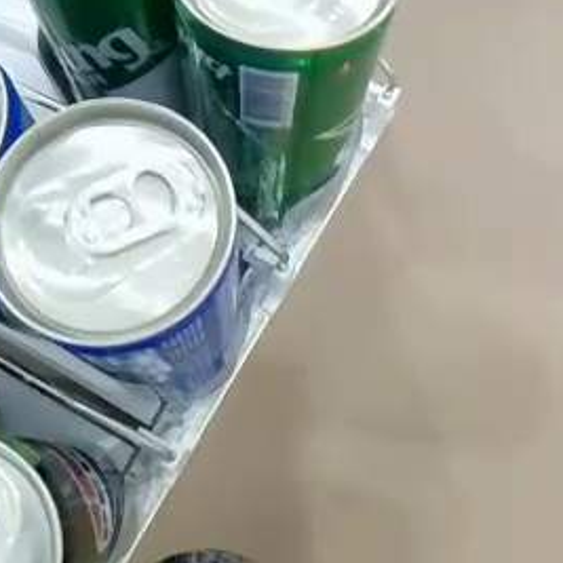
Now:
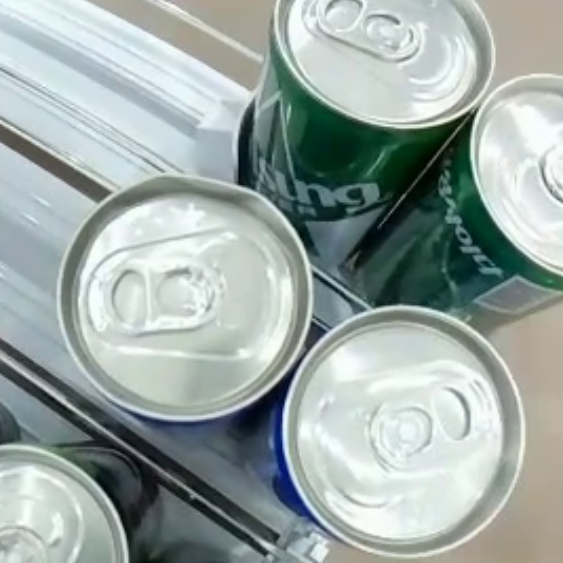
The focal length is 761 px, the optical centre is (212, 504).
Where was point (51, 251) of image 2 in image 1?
out of view
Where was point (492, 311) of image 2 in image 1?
[267, 131]
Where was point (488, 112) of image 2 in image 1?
out of view
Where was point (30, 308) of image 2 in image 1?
out of view
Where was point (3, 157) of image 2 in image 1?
out of view
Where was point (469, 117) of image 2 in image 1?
out of view
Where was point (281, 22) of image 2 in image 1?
out of view
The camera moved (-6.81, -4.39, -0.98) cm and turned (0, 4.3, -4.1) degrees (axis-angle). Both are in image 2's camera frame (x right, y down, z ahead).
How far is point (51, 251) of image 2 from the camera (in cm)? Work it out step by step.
In image 1: out of view, so can't triangulate
Depth by eye ≈ 28.1 cm
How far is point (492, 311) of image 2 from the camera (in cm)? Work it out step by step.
In image 1: (267, 131)
Lens distortion: too large to triangulate
Depth by eye ≈ 19.2 cm
